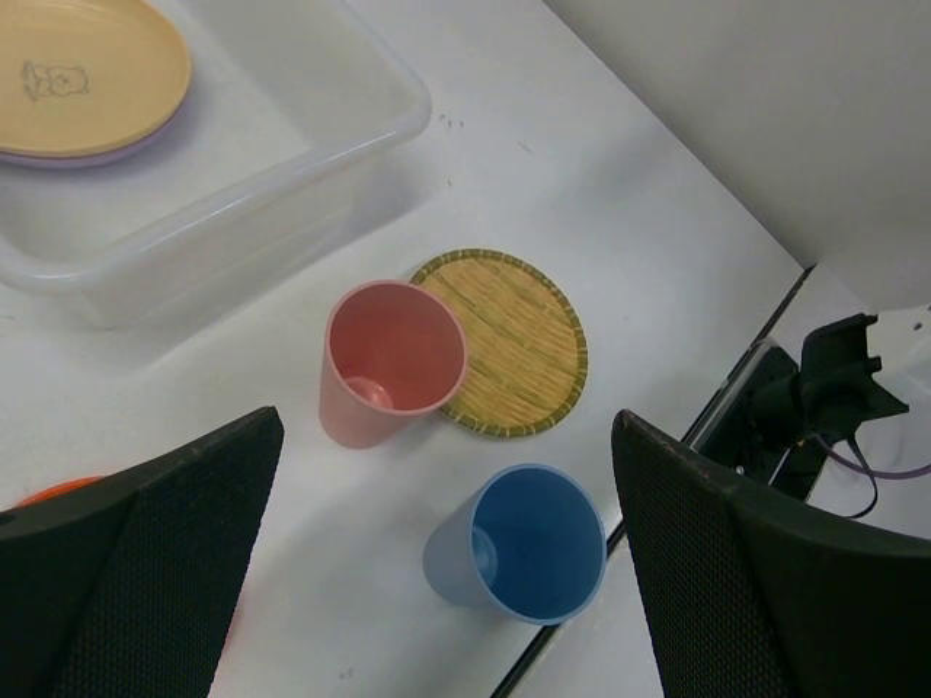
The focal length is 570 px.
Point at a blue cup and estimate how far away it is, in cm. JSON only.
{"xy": [521, 551], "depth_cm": 40.3}
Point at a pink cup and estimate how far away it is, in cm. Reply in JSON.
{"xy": [396, 362], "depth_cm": 41.4}
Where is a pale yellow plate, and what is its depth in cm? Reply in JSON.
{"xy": [95, 71], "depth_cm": 46.3}
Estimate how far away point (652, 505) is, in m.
0.114
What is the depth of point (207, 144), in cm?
49.0
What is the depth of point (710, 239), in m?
0.689
